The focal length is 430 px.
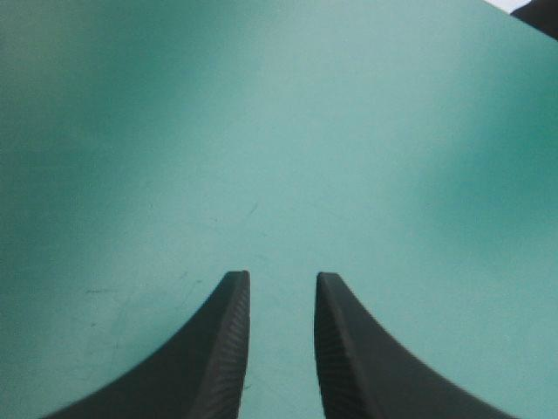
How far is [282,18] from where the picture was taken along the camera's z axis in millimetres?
477

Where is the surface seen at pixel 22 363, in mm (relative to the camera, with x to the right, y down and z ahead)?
(-182, 124, 309)

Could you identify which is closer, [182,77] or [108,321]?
[108,321]

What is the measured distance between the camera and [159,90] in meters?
0.41

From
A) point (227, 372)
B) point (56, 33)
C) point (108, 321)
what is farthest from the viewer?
point (56, 33)

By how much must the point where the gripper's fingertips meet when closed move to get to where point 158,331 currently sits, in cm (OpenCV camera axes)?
(-9.5, 7.8, 21.5)

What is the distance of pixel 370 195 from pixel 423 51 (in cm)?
20.6

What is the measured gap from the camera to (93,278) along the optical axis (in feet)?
1.11

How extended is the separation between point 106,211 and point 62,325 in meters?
0.09

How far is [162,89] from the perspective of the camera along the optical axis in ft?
1.35

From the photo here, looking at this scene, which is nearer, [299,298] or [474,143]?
[299,298]

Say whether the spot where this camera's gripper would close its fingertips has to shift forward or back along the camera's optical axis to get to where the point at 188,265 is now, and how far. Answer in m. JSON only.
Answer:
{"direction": "forward", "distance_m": 0.238}

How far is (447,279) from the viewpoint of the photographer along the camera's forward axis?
0.42 m

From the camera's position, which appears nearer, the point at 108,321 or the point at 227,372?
the point at 227,372

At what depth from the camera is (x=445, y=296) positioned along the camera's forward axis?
411mm

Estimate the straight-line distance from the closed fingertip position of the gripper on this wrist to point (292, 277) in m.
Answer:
0.26

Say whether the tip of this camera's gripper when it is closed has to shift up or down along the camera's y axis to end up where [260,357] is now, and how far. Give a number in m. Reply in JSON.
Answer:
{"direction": "down", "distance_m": 0.104}

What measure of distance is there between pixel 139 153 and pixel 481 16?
0.47 metres

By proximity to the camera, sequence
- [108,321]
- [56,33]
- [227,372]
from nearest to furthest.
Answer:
[227,372] → [108,321] → [56,33]

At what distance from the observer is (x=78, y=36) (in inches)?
16.05

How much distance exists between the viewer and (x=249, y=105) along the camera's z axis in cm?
42.8

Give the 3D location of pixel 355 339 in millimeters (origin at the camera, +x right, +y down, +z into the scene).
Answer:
(15, 29, 84)

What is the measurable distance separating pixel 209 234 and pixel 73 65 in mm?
200

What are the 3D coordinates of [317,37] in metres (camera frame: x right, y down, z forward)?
(0.044, -0.169, 0.480)

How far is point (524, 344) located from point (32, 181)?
466 millimetres

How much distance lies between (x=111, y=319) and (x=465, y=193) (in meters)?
0.36

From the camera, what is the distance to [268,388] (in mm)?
345
